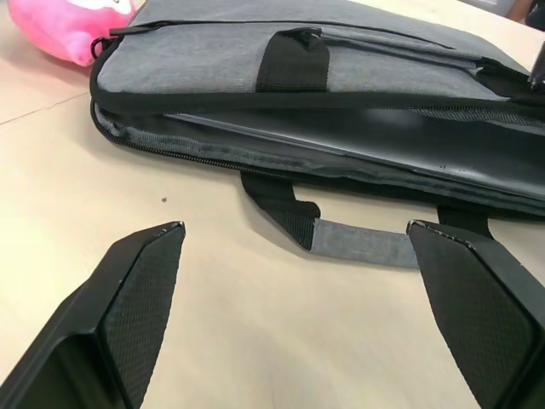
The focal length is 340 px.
> How far away does the loose handle @ (367,243) sit from the point where this was shot in millimetres?
179 millimeters
> how far is it the laptop @ (358,153) to the loose handle @ (367,243)
Use millimetres.
50 millimeters
> How much farther than pixel (287,337) is the laptop @ (358,153) from the camera in millimetres?
43 millimeters
> Which sits in front relative to the camera, pixel (475,290) or pixel (424,55)?
pixel (475,290)
